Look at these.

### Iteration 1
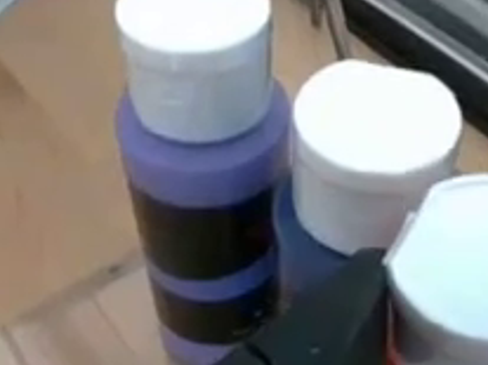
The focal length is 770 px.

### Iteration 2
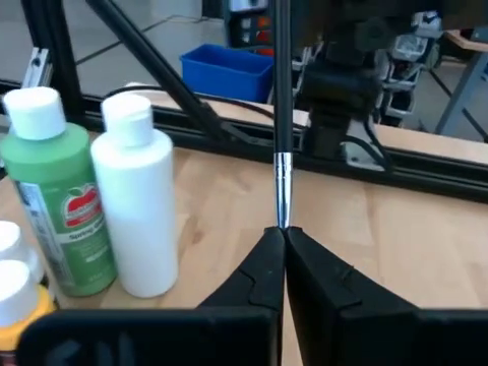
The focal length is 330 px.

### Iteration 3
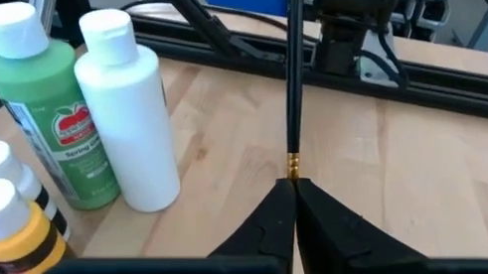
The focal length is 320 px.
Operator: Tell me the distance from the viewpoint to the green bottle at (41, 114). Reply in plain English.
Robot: Its depth is about 0.204 metres.
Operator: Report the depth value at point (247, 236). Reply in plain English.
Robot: Roughly 0.066 metres from the viewpoint.
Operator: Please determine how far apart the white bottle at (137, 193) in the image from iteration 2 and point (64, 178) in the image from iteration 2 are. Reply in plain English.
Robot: Just about 0.044 metres.
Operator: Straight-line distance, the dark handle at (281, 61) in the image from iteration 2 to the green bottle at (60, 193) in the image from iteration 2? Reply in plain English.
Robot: They're about 0.166 metres apart.
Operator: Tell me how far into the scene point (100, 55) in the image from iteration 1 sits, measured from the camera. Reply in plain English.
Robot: About 0.298 metres from the camera.
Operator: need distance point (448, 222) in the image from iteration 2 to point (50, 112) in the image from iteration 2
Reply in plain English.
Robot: I'd say 0.413 metres.
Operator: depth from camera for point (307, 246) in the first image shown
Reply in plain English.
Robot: Maybe 0.127 metres.
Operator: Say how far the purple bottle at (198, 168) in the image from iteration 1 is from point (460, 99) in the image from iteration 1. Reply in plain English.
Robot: About 0.155 metres apart.
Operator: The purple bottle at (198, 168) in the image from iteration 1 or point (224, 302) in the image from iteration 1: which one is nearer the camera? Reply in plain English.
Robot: Closer: the purple bottle at (198, 168) in the image from iteration 1
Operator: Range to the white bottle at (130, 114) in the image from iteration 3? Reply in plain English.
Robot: 0.205 metres or so.
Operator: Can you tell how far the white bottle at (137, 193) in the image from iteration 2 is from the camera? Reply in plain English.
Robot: 0.206 metres, roughly.
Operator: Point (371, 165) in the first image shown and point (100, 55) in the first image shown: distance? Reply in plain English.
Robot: Just about 0.205 metres.
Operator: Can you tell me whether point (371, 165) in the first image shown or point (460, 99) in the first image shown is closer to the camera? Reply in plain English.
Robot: The nearer one is point (371, 165) in the first image shown.
